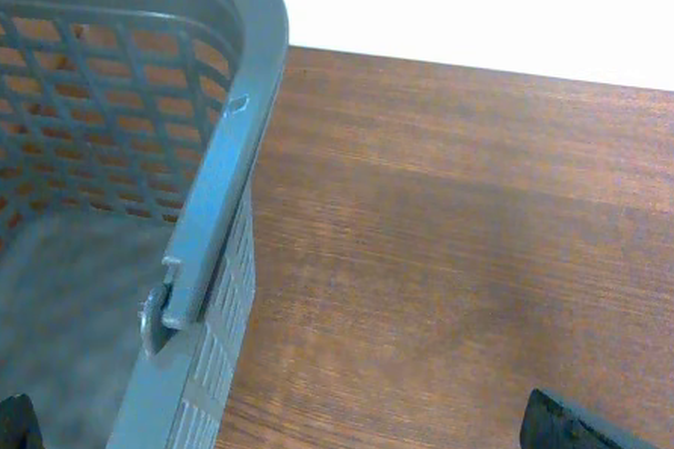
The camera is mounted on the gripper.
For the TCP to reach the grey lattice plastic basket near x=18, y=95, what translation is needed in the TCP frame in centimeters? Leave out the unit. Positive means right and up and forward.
(-18.4, 1.7, 27.7)
